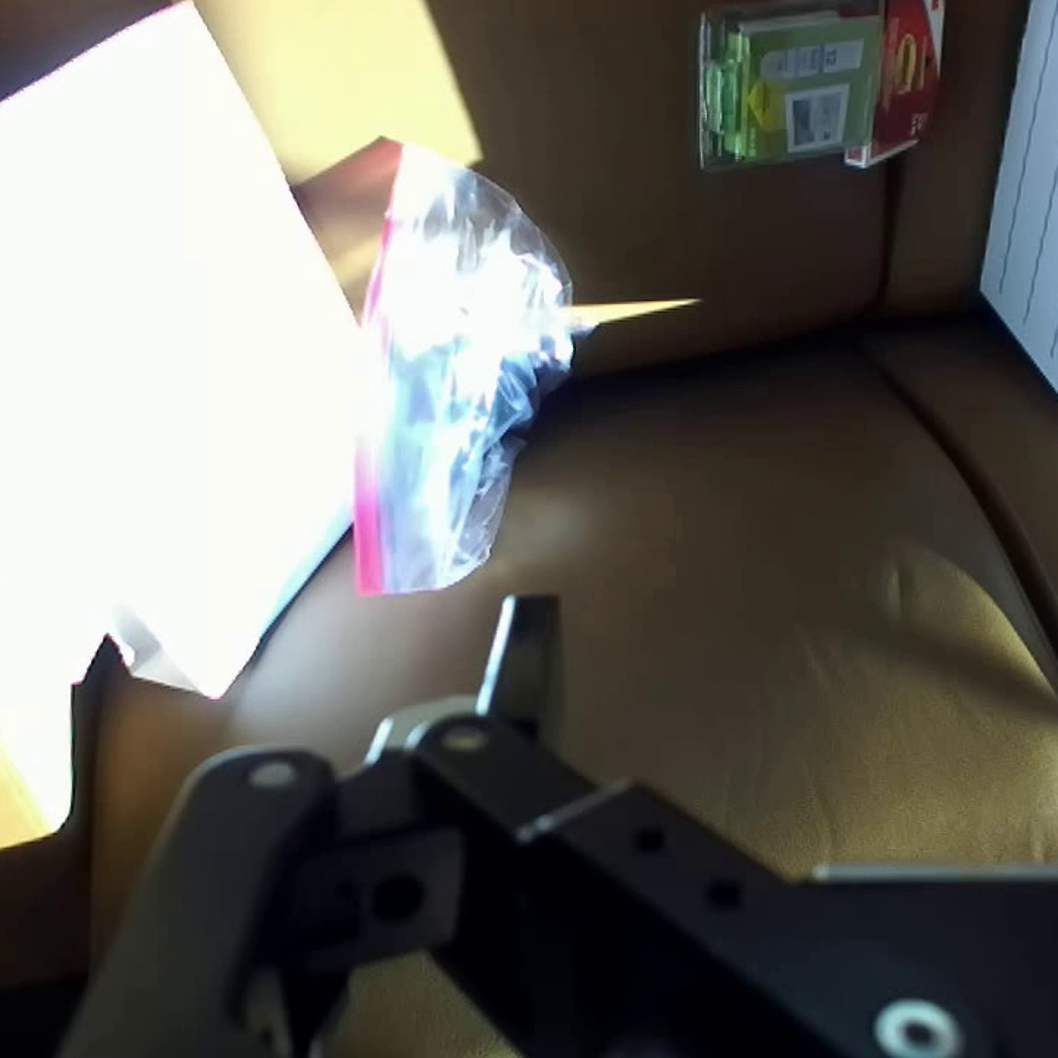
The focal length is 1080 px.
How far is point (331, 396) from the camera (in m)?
0.671
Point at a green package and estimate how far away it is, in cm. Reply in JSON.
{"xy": [786, 53], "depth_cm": 65.4}
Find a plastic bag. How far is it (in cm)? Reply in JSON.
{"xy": [472, 291], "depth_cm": 67.6}
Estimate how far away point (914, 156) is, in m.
0.770
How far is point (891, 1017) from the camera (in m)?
0.070
